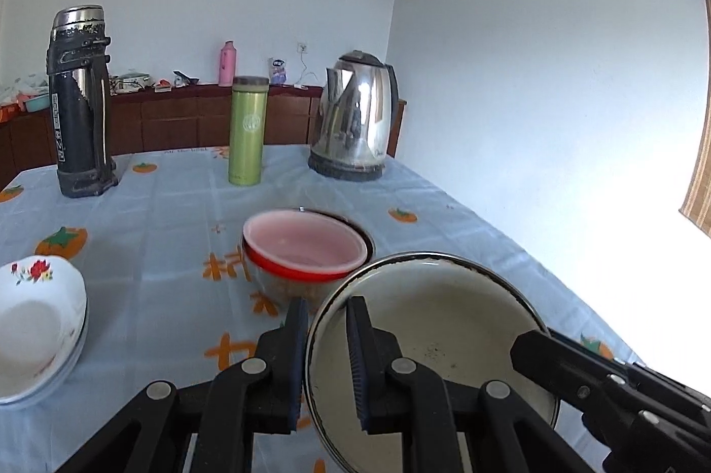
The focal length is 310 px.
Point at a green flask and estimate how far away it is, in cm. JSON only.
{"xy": [246, 130], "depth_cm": 47.8}
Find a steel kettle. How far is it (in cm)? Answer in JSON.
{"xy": [356, 120], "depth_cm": 56.6}
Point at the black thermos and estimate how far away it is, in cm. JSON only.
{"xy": [79, 105], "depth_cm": 35.4}
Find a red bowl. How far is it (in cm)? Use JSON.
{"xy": [302, 246], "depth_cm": 32.2}
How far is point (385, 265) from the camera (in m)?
0.129
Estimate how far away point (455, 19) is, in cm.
167.4
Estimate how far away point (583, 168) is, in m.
1.098
